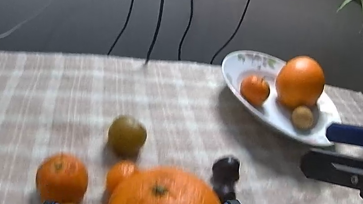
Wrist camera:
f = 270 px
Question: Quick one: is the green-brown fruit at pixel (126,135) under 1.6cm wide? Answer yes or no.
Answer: No

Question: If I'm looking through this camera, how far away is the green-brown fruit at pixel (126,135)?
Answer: Approx. 0.222m

